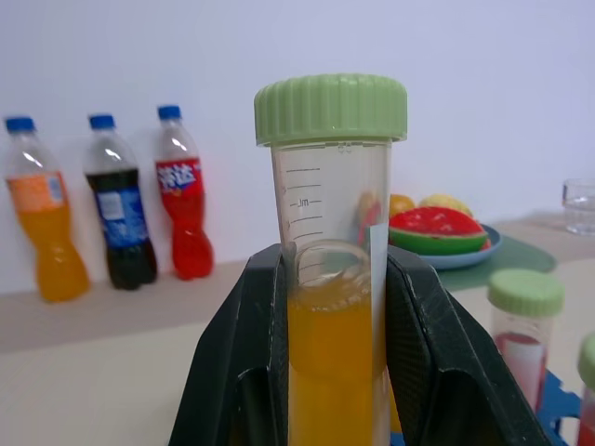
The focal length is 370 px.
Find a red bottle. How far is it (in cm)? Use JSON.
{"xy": [178, 163], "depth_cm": 49.9}
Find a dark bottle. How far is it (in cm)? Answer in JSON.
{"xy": [110, 164], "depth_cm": 49.0}
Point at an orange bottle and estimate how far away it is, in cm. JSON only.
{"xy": [33, 178], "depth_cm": 46.0}
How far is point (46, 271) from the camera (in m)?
0.494
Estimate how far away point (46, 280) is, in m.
0.495
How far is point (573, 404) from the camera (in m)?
0.208
